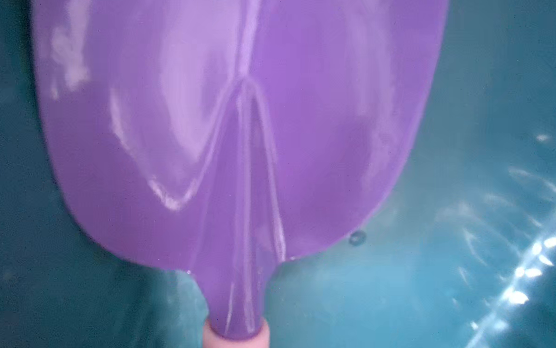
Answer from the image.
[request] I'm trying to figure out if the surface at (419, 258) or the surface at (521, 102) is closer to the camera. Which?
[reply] The surface at (521, 102).
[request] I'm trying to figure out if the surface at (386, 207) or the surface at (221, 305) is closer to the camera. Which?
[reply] The surface at (221, 305).
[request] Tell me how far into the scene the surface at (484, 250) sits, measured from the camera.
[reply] Approx. 120 millimetres.
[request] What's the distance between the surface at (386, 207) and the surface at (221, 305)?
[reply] Approx. 62 millimetres.
